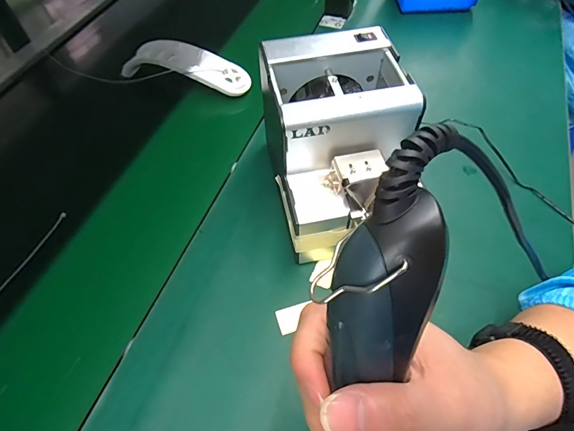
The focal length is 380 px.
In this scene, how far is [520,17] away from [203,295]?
2.336 feet

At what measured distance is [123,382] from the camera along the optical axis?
0.331 metres

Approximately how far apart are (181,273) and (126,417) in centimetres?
13.5

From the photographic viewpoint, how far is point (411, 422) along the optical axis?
142 millimetres

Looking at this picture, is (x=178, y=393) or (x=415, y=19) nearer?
(x=178, y=393)

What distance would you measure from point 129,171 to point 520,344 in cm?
49.1

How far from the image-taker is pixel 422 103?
321mm

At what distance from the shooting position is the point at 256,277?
1.260ft

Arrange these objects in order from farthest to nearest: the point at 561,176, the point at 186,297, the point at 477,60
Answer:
1. the point at 477,60
2. the point at 561,176
3. the point at 186,297

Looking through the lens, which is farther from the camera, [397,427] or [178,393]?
[178,393]

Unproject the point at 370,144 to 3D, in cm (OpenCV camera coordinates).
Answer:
(7.9, -6.7, 35.5)

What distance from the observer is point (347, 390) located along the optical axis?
14.9 centimetres

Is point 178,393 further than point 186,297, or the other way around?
point 186,297

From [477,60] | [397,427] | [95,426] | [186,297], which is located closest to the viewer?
[397,427]

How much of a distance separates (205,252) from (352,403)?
0.935 ft

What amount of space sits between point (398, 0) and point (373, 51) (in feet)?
1.315

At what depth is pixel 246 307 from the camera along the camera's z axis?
1.208 feet

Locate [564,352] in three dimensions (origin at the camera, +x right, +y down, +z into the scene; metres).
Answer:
(0.169, 0.083, 0.230)

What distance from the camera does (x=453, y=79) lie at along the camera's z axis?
57.2 cm

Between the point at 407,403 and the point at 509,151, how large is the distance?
0.430 meters

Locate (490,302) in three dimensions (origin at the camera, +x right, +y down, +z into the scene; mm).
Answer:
(199, 85, 370)

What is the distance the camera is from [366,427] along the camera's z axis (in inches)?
5.62

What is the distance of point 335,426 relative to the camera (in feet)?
0.465
